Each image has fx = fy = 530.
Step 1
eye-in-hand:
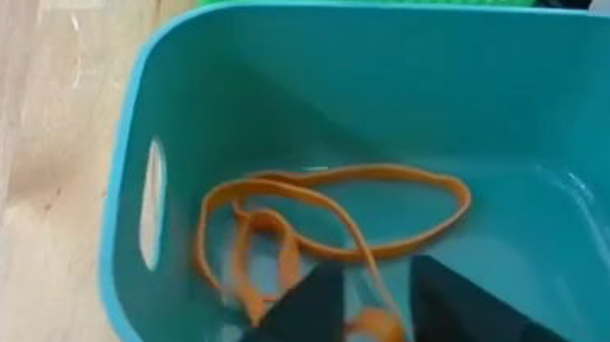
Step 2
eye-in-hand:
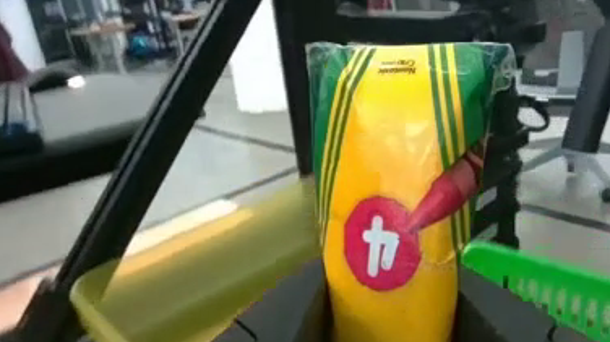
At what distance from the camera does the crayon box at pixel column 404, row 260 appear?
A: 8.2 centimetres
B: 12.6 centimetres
A

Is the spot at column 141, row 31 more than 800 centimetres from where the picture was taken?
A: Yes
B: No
B

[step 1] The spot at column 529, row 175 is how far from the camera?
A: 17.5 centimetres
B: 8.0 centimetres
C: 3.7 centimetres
A

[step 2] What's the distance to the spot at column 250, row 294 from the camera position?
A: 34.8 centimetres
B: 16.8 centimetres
A

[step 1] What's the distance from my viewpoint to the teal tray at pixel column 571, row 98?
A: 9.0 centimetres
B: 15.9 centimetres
B

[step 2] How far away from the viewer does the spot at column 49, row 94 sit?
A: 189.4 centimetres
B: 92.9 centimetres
B

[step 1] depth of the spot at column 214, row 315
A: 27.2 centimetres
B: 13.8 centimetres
B

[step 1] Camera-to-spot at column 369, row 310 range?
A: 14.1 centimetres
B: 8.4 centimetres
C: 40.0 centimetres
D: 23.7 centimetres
A

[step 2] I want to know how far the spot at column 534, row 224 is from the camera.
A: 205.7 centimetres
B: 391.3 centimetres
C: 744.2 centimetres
A

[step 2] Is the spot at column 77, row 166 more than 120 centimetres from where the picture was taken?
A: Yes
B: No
B

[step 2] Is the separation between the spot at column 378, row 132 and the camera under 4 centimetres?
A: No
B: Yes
A

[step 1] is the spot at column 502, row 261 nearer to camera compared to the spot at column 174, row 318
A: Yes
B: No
B

